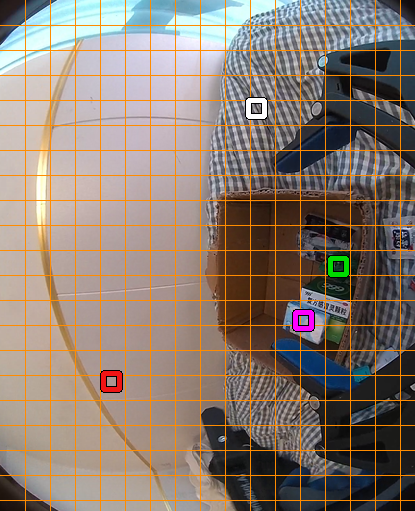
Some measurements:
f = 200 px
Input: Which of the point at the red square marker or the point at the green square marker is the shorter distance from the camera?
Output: the point at the green square marker
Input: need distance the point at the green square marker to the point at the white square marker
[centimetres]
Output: 32 cm
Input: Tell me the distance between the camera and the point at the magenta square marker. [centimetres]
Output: 27 cm
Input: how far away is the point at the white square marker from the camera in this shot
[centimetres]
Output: 31 cm
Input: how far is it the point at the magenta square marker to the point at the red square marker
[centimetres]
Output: 55 cm
